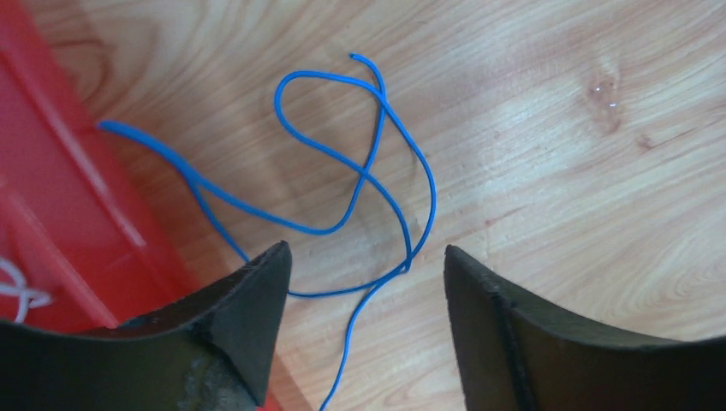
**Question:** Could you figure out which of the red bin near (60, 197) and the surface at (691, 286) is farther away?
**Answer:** surface at (691, 286)

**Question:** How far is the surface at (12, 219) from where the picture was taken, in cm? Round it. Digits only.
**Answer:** 10

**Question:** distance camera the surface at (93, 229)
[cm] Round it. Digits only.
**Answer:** 11

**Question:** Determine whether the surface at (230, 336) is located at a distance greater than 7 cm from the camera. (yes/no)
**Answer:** Yes.

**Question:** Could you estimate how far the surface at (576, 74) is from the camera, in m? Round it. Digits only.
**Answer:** 0.14

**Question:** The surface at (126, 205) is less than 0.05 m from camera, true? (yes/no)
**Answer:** No.

